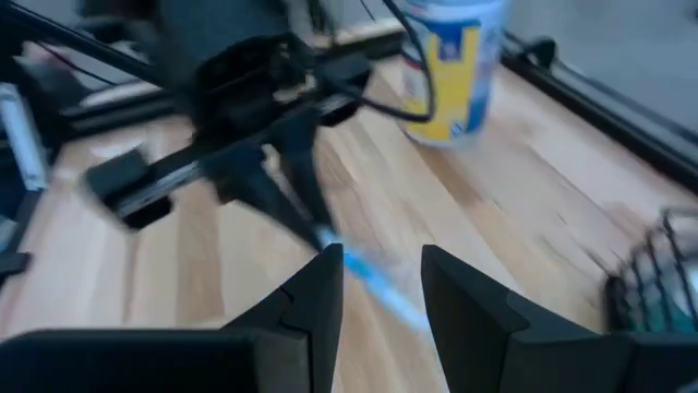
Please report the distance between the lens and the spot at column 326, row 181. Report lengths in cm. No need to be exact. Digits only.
44
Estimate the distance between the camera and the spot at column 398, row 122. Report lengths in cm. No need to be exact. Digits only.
51
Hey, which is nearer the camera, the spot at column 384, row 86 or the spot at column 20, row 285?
spot at column 20, row 285
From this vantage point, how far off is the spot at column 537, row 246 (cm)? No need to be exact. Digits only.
35
